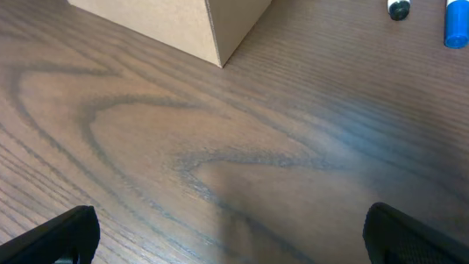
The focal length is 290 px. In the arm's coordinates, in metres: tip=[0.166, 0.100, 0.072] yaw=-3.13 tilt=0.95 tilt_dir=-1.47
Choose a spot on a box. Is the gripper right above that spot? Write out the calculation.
Box: pixel (194, 5)
Going straight down, the gripper lands at: (245, 251)
Offset right in the image ≈ -0.027 m
Offset up in the image ≈ 0.145 m
Image right, in the arm's axes = (cos(yaw), sin(yaw)) = (cos(-3.13), sin(-3.13)) = (-1.000, -0.012)
Image up, in the arm's axes = (-sin(yaw), cos(yaw)) = (0.012, -1.000)
Move = offset right · image right + offset up · image up = -0.027 · (-1.000, -0.012) + 0.145 · (0.012, -1.000) = (0.029, -0.145) m
New position = tip + move = (0.166, 0.100) + (0.029, -0.145) = (0.195, -0.045) m
Distance to move = √(0.029² + (-0.145)²) = 0.148 m
Lined up (within 0.02 m)? 0.148 ≥ 0.02, so no
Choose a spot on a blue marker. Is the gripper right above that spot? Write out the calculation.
Blue marker: pixel (457, 17)
Going straight down, the gripper lands at: (245, 251)
Offset right in the image ≈ 0.168 m
Offset up in the image ≈ 0.162 m
Image right, in the arm's axes = (cos(yaw), sin(yaw)) = (cos(-3.13), sin(-3.13)) = (-1.000, -0.012)
Image up, in the arm's axes = (-sin(yaw), cos(yaw)) = (0.012, -1.000)
Move = offset right · image right + offset up · image up = 0.168 · (-1.000, -0.012) + 0.162 · (0.012, -1.000) = (-0.166, -0.164) m
New position = tip + move = (0.166, 0.100) + (-0.166, -0.164) = (0.000, -0.064) m
Distance to move = √((-0.166)² + (-0.164)²) = 0.233 m
Lined up (within 0.02 m)? 0.233 ≥ 0.02, so no
